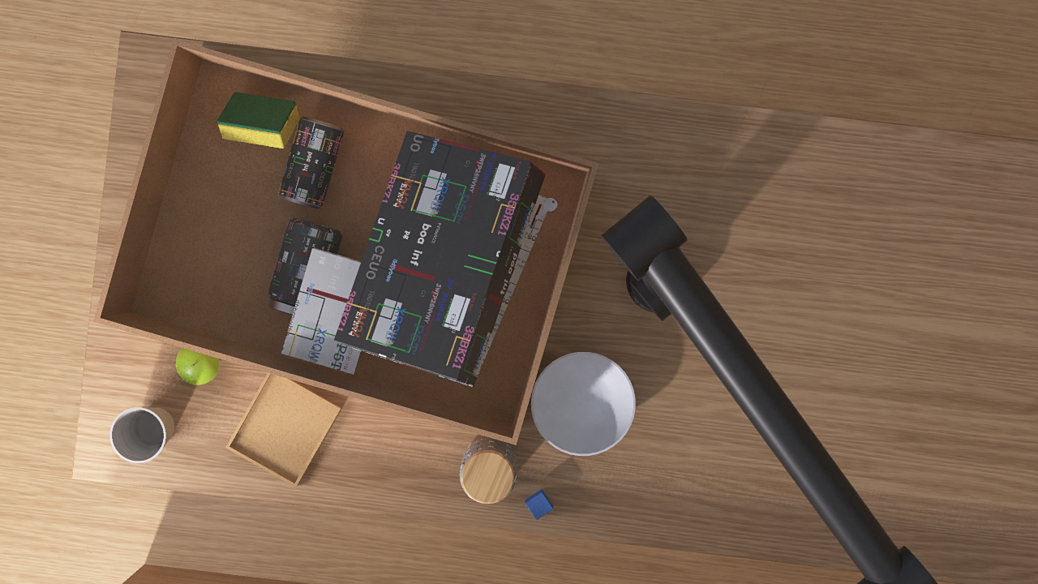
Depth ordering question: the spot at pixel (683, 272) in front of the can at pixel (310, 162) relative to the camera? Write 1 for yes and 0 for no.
1
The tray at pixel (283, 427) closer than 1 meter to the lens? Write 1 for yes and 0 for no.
0
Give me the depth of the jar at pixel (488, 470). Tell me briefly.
Maybe 2.14 meters.
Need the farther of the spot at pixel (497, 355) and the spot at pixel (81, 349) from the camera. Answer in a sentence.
The spot at pixel (81, 349), it's more distant.
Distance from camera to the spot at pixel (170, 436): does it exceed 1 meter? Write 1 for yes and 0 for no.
1
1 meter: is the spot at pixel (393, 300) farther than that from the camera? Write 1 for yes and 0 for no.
1
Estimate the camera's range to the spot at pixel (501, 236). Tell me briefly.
Roughly 2.01 meters.
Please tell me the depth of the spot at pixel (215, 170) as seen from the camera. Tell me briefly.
About 2.26 meters.
